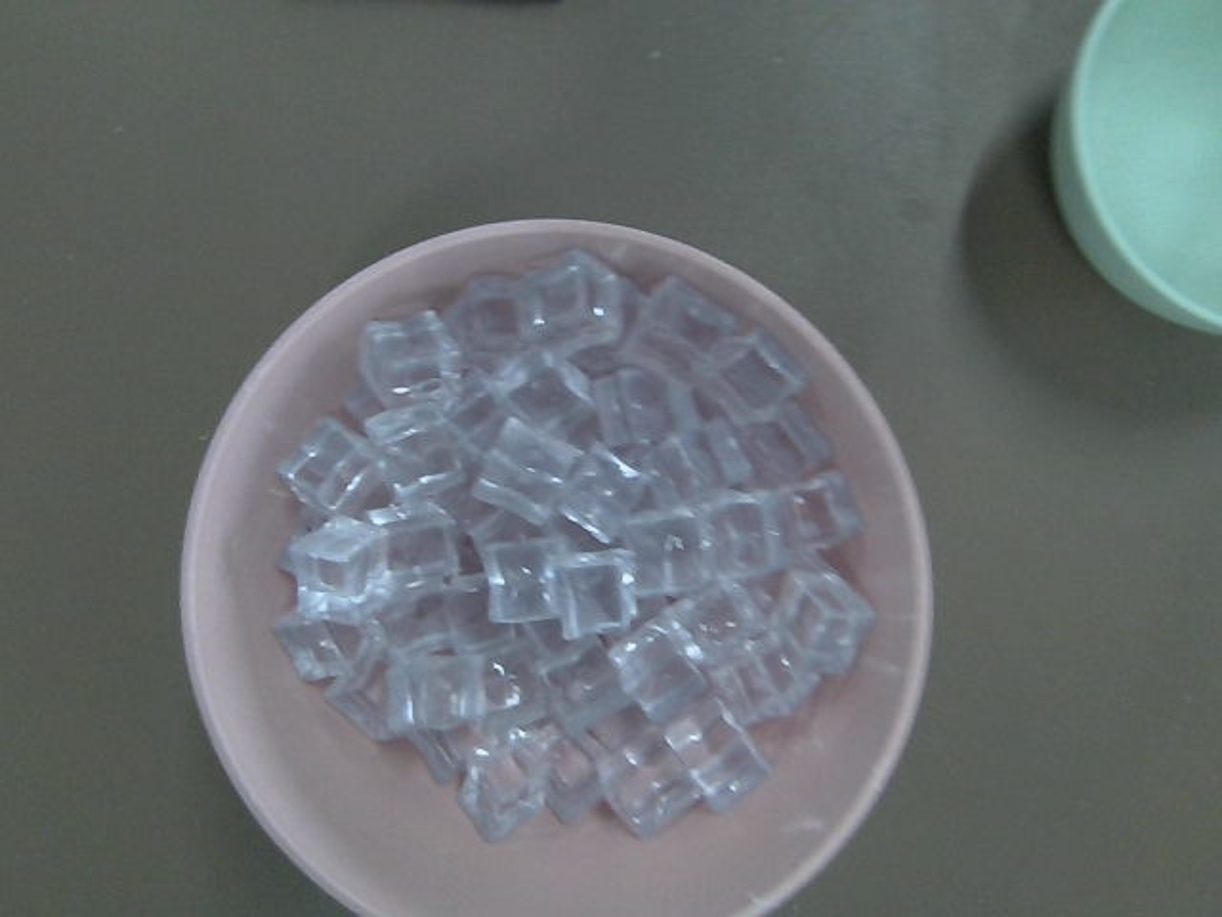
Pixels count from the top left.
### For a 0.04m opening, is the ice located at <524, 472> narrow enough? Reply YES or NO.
YES

